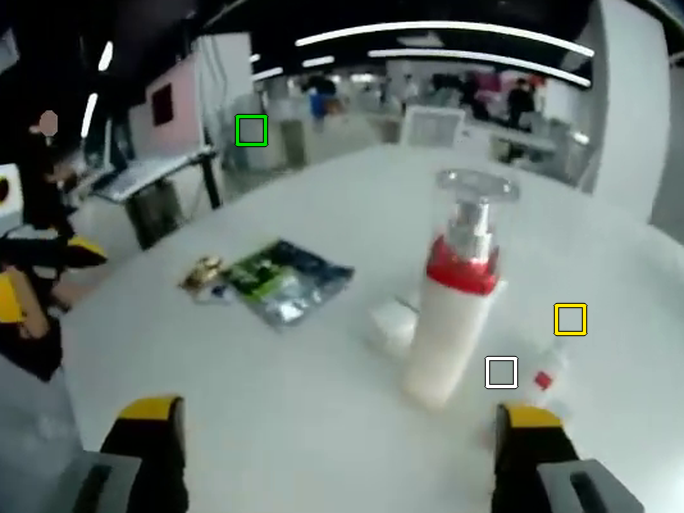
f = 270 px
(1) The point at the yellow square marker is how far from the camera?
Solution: ~23.0 centimeters
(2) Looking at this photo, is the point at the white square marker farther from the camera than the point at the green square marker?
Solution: no
